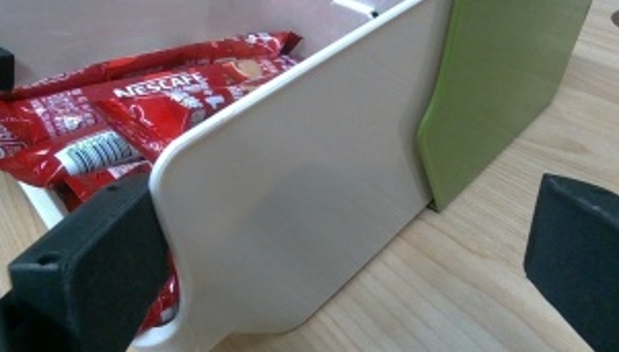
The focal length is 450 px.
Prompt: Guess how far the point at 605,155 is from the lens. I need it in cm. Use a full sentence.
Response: Measured from the camera, the point at 605,155 is 23.4 cm away.

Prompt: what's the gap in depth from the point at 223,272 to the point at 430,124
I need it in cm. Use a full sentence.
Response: The front-to-back separation from the point at 223,272 back to the point at 430,124 is 4.5 cm.

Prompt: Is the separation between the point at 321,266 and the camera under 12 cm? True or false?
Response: False

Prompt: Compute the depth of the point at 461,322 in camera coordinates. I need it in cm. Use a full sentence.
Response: The point at 461,322 appears at a camera distance of 17.4 cm.

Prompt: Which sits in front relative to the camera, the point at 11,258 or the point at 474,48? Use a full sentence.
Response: When the point at 11,258 and the point at 474,48 are compared by distance to the camera, the closer is the point at 474,48.

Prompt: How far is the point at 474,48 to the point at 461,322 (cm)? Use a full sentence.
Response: The point at 474,48 and the point at 461,322 sit about 10.2 cm from each other.

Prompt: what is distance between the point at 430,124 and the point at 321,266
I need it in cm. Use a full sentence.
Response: Taking depth into account, the point at 430,124 and the point at 321,266 are 6.3 cm apart.

